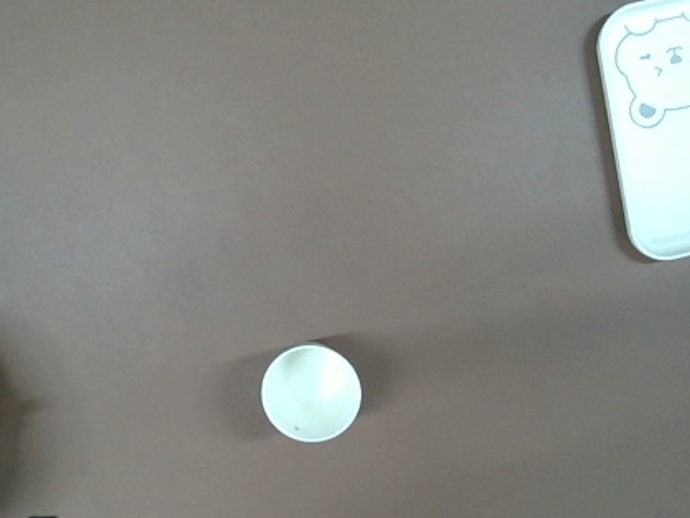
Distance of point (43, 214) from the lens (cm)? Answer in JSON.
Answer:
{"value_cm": 54.8}
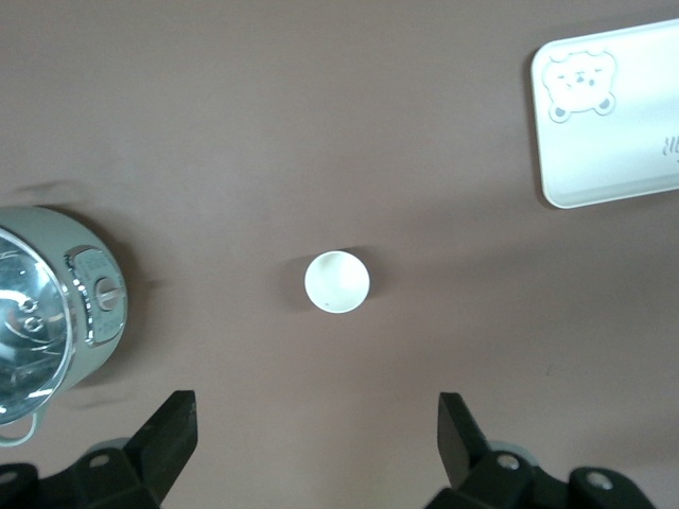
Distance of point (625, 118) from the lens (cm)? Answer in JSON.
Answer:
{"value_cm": 56.1}
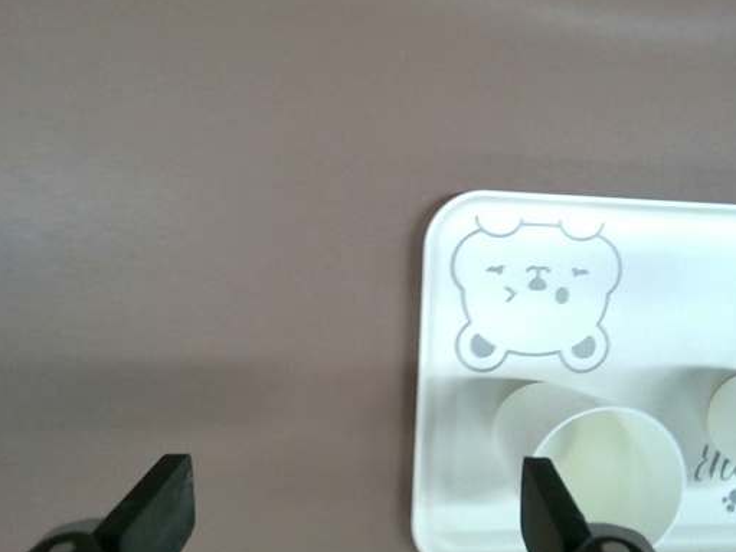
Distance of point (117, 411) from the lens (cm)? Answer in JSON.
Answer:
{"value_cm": 31.2}
